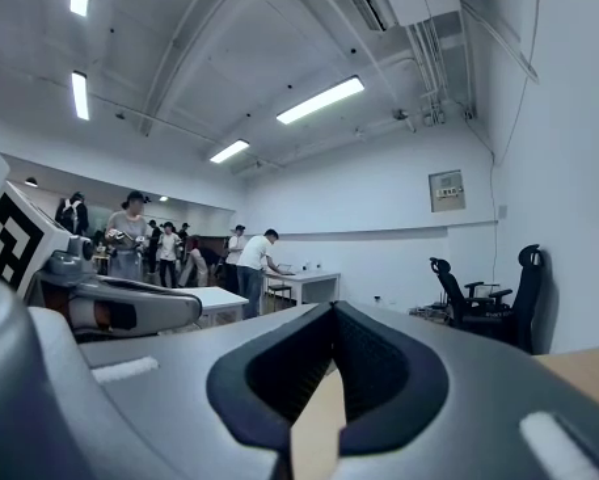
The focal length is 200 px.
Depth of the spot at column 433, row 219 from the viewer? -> Roughly 224.8 centimetres.
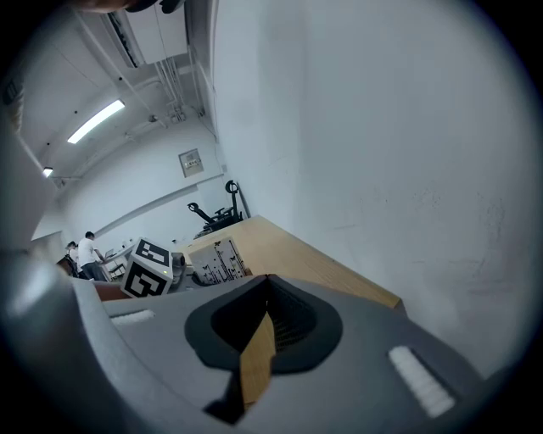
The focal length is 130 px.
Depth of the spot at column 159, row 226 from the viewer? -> Roughly 247.9 centimetres.
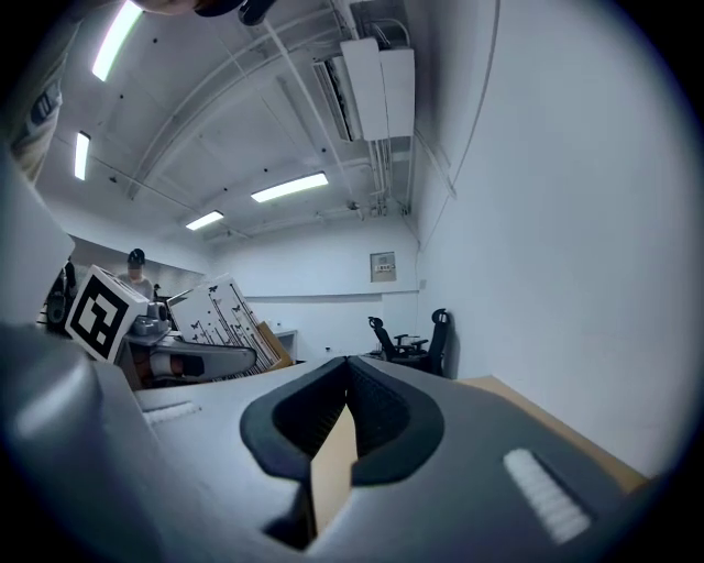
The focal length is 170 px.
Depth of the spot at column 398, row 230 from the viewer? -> Roughly 296.5 centimetres.
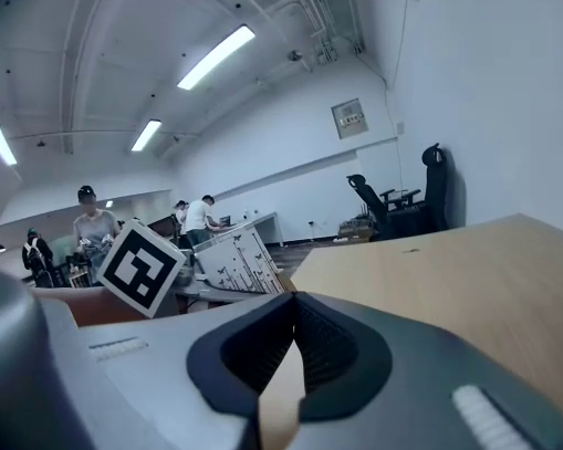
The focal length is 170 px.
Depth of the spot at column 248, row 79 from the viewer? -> Roughly 224.4 centimetres.
